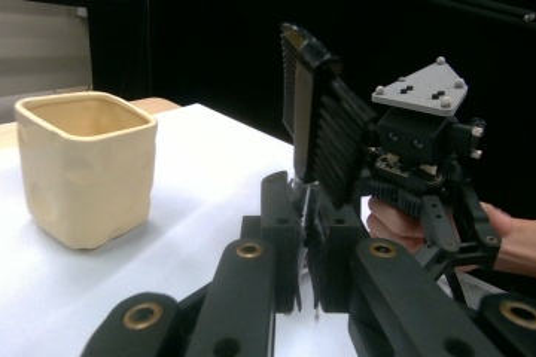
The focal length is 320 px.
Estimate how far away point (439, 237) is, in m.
0.182
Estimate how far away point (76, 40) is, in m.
1.453
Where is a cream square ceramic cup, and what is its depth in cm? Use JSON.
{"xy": [72, 167], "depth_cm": 22.4}
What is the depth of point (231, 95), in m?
1.187
